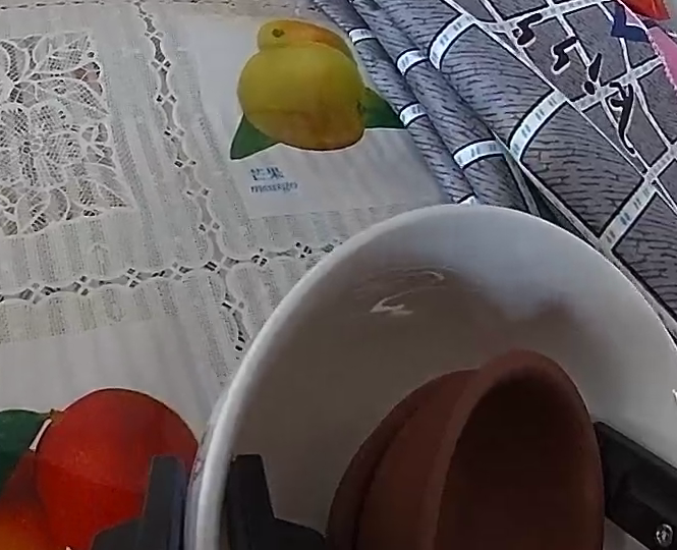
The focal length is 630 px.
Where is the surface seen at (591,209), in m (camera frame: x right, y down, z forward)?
(0.083, -0.022, 0.191)

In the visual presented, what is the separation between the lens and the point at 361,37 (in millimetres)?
247

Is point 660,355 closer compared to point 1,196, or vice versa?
point 660,355

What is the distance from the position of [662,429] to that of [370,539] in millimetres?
83

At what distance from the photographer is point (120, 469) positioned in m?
0.144

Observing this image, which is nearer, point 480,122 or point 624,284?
point 624,284

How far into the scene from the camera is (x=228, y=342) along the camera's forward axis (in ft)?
0.569

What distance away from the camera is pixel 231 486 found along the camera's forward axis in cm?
9.3

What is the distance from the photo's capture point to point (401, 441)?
0.351 ft

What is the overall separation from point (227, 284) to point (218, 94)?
7.6 centimetres

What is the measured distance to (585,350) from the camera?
14.3 centimetres

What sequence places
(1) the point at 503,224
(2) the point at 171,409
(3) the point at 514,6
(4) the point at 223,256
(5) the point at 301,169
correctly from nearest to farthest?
(1) the point at 503,224, (2) the point at 171,409, (4) the point at 223,256, (5) the point at 301,169, (3) the point at 514,6

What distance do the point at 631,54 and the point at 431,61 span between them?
0.468 ft

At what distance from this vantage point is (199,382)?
6.47 inches

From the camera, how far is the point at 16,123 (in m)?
0.179

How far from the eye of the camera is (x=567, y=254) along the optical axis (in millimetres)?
133

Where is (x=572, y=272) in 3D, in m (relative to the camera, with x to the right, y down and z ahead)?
(0.053, -0.001, 0.135)

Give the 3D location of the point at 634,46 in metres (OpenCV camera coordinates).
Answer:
(0.160, -0.118, 0.287)

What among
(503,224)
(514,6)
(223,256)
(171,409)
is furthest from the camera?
(514,6)

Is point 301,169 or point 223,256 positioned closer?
point 223,256

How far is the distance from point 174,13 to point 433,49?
10.1 cm

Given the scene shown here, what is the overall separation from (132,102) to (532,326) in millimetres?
146
